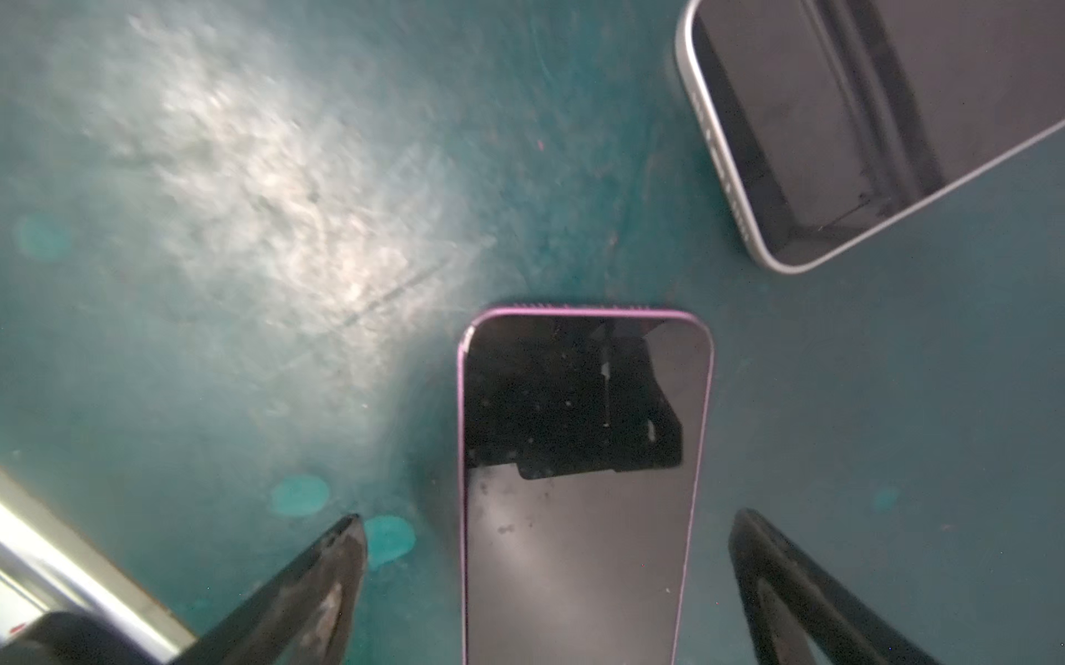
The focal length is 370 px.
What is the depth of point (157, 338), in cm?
10.2
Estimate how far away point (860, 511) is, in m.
0.137
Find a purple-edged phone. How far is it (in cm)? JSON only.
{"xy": [582, 386], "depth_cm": 11.2}
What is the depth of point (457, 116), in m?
0.096
